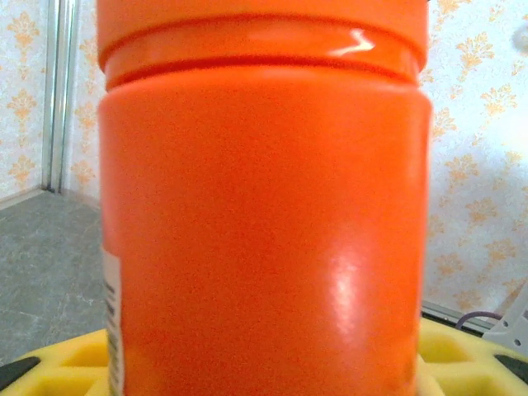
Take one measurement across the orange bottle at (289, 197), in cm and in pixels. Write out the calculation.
Actual span ≈ 5.4 cm
Edge pixels: (101, 197), (426, 197)
Apparent span = 426 - 101 = 325 px
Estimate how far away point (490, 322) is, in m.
0.651
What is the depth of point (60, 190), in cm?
69.8
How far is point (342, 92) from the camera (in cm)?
4.5
